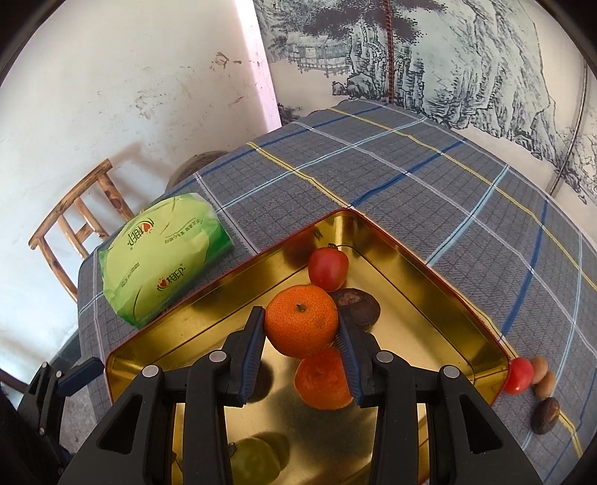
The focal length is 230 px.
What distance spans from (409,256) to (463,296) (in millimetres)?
85

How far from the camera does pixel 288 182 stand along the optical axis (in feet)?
0.93

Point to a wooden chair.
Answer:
(91, 219)

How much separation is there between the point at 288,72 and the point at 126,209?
0.71m

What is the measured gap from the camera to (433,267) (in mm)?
188

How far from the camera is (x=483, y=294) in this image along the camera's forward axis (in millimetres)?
162

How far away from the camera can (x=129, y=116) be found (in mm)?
517

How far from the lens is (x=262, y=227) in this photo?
9.53 inches

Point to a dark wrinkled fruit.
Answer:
[356,308]

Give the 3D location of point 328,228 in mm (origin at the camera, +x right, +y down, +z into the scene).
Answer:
(23, -19, 179)

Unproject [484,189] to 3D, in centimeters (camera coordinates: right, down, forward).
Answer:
(26.5, -9.1, 24.2)

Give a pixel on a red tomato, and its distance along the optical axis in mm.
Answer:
(328, 268), 170 mm

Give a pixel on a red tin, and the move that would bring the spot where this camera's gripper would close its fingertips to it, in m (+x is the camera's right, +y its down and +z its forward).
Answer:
(405, 257), offset (0.071, -0.033, 0.017)

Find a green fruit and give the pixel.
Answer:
(253, 463)

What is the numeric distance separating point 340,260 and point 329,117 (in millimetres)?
375

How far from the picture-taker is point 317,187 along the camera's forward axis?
0.27m

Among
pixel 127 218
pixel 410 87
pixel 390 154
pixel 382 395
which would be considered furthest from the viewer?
pixel 127 218

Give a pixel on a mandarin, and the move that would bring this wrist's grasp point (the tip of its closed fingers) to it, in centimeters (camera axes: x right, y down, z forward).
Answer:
(302, 319), offset (0.0, -0.6, -2.7)

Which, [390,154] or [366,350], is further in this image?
[390,154]

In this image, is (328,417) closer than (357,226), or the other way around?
(328,417)

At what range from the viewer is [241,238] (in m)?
0.24

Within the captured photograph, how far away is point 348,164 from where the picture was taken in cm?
29.7

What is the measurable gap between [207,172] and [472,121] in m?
0.59
